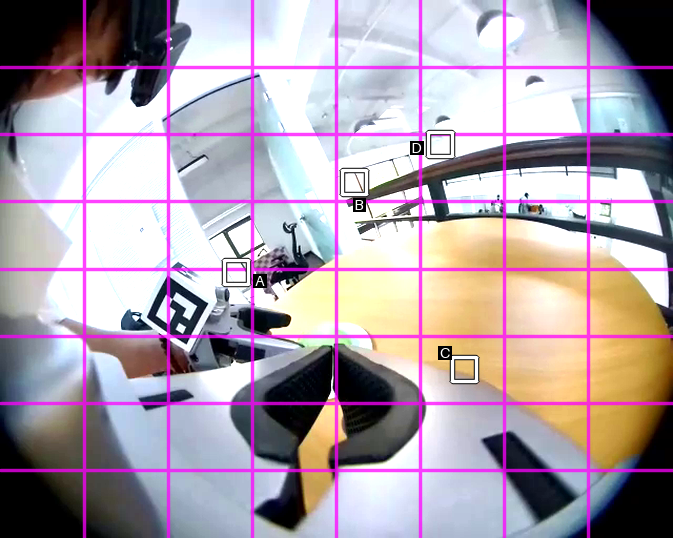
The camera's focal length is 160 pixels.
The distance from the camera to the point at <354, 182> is 4.5 metres.
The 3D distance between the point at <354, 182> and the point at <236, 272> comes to 4.3 metres.
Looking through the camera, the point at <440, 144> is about 4.2 metres away.
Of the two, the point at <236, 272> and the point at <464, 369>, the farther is the point at <236, 272>.
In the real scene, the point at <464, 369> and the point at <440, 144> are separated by 6.9 metres, point to point.
